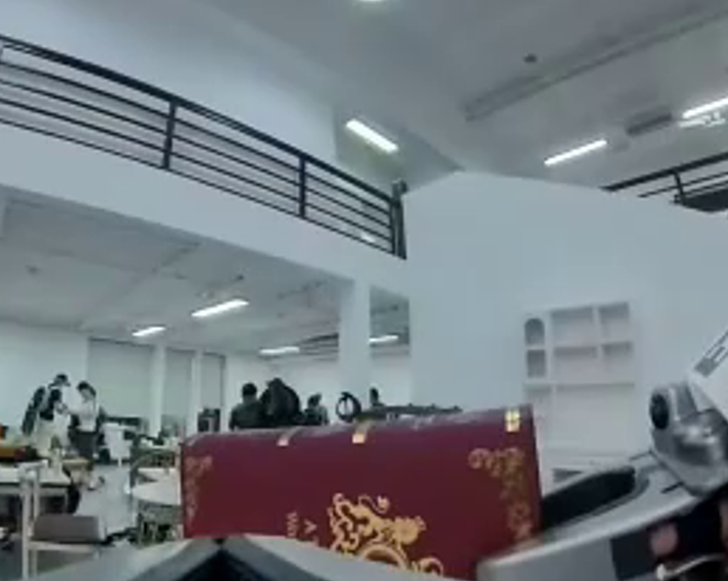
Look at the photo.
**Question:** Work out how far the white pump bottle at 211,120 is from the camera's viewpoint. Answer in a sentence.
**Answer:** I'd need a view that shows the white pump bottle, and this one doesn't.

